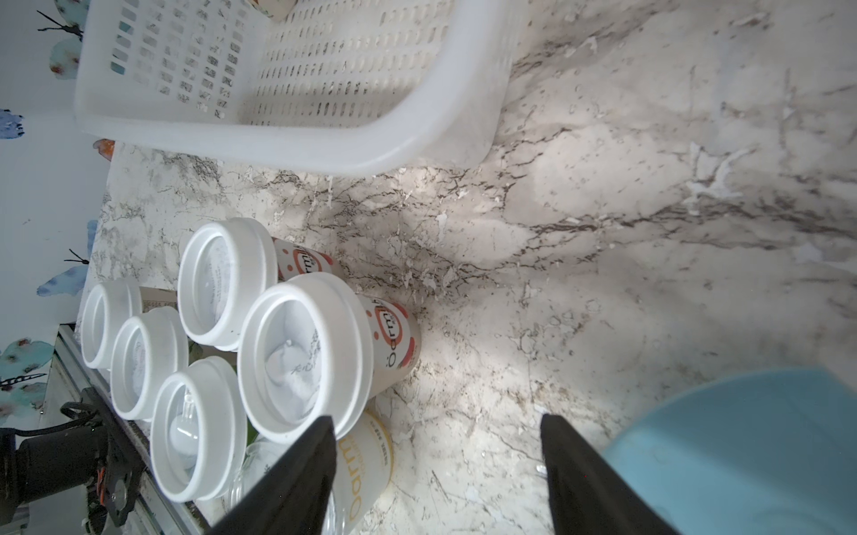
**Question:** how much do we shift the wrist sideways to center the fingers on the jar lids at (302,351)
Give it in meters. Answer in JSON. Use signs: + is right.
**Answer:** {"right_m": -0.064}

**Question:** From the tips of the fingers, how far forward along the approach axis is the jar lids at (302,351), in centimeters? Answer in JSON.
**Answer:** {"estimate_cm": 5.1}

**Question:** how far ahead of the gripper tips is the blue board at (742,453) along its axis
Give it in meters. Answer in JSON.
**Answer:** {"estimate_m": 0.009}

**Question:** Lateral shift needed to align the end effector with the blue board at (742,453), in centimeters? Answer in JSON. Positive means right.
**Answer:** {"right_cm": 11.6}

